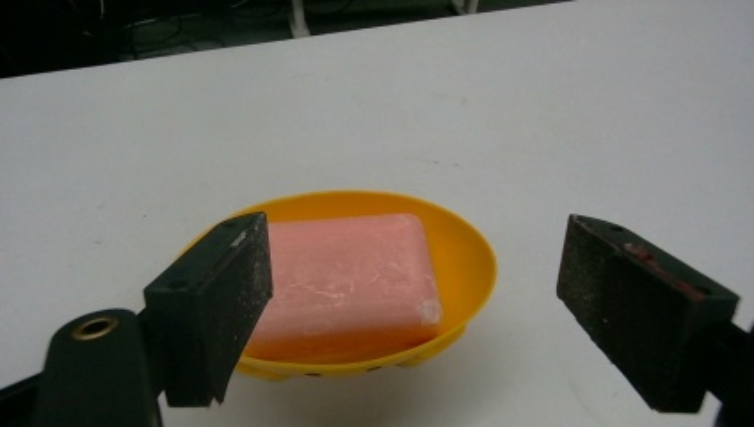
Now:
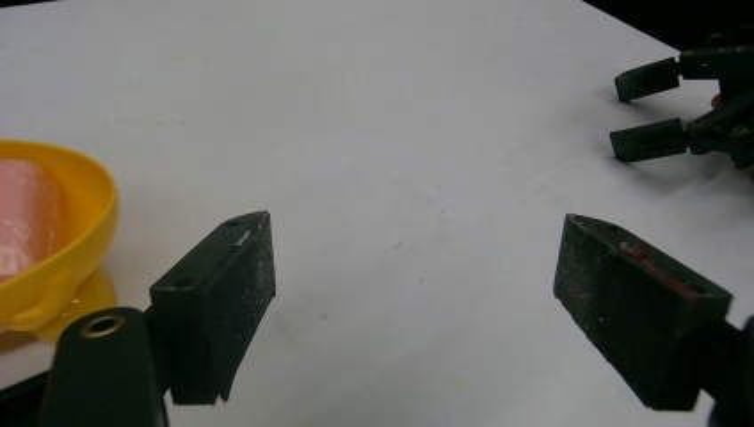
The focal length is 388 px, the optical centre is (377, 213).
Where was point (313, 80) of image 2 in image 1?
[566, 133]
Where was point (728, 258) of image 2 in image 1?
out of view
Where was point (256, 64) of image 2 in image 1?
[510, 109]
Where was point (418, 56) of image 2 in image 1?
[670, 114]
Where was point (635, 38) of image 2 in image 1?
out of view
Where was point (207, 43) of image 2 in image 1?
[462, 82]
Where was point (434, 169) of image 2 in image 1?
[706, 251]
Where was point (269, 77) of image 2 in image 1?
[524, 124]
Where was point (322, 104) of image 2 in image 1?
[579, 159]
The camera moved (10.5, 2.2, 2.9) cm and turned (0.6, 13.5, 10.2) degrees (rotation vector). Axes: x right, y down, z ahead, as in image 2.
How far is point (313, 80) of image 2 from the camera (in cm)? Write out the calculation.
Match in image 1: (566, 133)
Lens distortion: small
With the camera's turn undone = (566, 133) rotated by (-0.6, -13.5, -10.2) degrees = (448, 121)
Shift in x = 448 - 313 = 135 px
Pixels from centre = 448 - 377 = 71 px
Depth = (focal length · move right - pixels from centre · move ahead) / shift = (388 · 10.5 - 71 · 2.9) / 135 = (4074 - 205.9) / 135 = 3868.1 / 135 = 28.7 cm
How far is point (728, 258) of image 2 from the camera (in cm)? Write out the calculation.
Match in image 1: out of view, so can't triangulate
Depth by eye ≈ 22.6 cm
